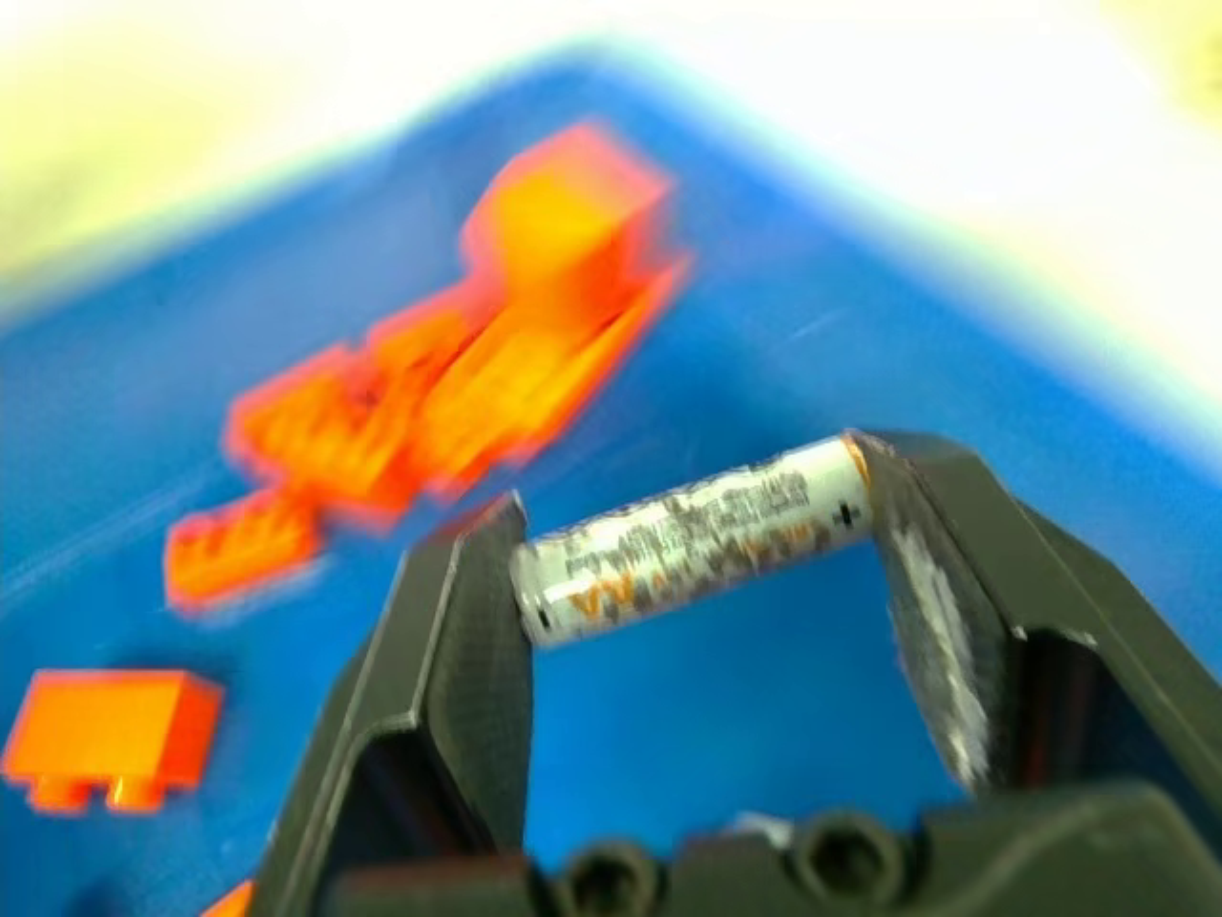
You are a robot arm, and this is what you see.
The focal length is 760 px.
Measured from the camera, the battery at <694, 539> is 9.2 centimeters away.
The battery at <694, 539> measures 1.4 centimeters across.
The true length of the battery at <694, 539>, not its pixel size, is 4.6 centimeters.
